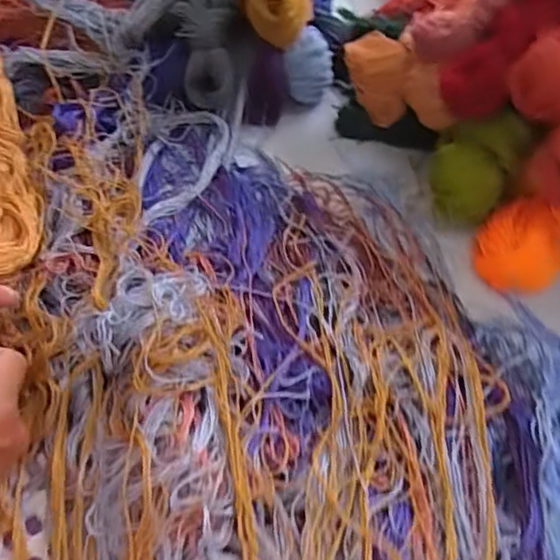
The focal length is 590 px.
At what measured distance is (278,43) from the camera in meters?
0.511

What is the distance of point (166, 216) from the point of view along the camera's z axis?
485mm

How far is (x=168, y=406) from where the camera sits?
35.7 centimetres

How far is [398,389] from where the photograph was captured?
1.275 ft

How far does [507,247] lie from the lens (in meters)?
0.463

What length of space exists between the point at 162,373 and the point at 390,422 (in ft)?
0.479

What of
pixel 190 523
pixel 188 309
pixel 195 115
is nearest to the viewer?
pixel 190 523

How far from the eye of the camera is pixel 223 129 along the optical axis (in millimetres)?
547

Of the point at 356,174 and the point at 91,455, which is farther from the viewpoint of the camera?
the point at 356,174

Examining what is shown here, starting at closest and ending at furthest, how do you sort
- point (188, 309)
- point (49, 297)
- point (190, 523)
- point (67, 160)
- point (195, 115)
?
point (190, 523) < point (188, 309) < point (49, 297) < point (67, 160) < point (195, 115)

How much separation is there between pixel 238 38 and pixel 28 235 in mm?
259

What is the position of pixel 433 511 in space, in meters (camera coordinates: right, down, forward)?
(0.089, 0.133, 0.351)

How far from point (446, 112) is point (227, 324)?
0.840ft

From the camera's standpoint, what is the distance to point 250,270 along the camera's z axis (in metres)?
0.454

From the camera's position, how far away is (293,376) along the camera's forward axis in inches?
15.08

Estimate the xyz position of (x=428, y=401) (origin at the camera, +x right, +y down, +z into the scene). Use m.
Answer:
(0.096, 0.077, 0.387)

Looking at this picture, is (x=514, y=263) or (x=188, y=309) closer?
(x=188, y=309)

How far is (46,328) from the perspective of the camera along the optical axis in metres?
0.415

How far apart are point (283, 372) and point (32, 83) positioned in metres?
0.424

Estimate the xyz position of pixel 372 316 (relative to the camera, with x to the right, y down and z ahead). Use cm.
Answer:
(6.9, 2.5, 44.0)

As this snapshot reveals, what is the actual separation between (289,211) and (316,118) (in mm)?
134

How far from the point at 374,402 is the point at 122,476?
159mm

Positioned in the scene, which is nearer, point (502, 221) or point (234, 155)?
point (502, 221)
